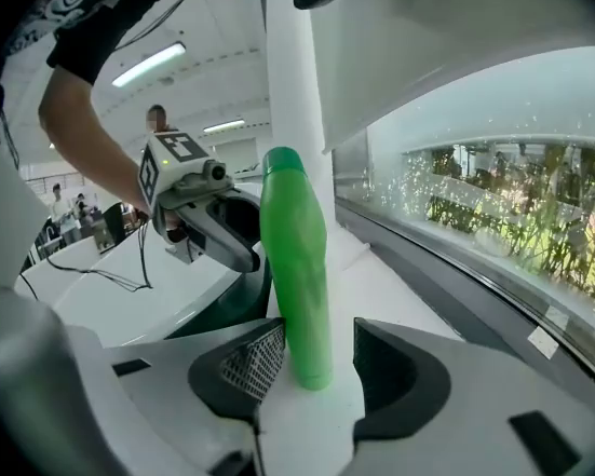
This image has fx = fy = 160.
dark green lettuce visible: N.
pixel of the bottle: (296, 285)
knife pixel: Not in view.
